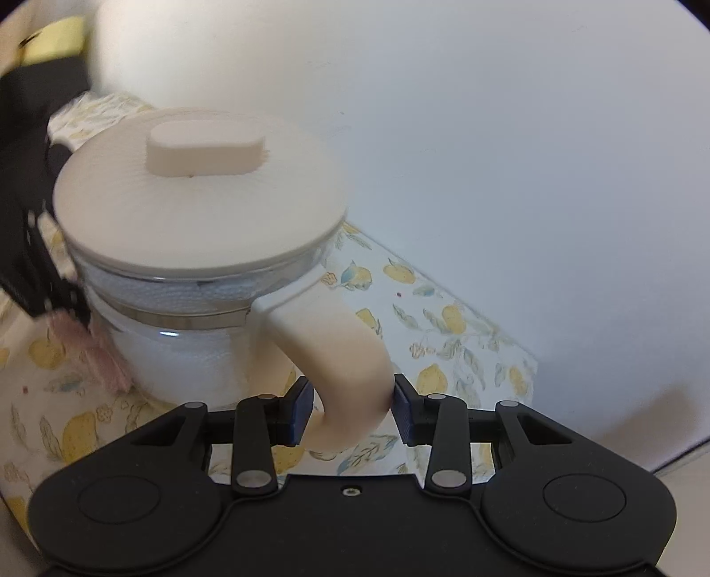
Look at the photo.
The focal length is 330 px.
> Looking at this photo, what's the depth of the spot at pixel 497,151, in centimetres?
29.2
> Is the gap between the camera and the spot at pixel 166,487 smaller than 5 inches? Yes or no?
yes
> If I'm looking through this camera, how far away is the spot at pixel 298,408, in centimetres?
9.9
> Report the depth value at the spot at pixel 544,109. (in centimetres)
23.9
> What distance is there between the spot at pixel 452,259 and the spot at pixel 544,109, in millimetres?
215
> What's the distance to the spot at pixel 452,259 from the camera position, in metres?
0.394
